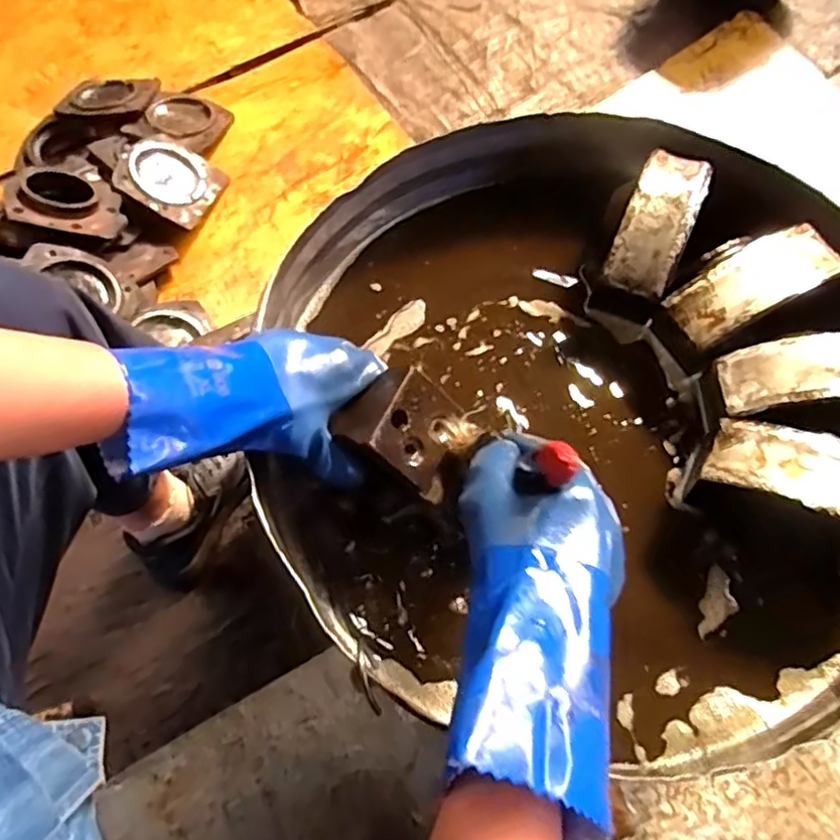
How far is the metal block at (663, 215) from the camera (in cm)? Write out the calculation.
Opposite edges: (685, 157), (627, 291)
Actual span: about 13.5 cm
Span in the image = sqrt((685 - 627)^2 + (291 - 157)^2) = 146 px
Focal length: about 650 px
Depth = focal length * actual span / span in the image = 650 * 13.5 / 146 = 60.1 cm
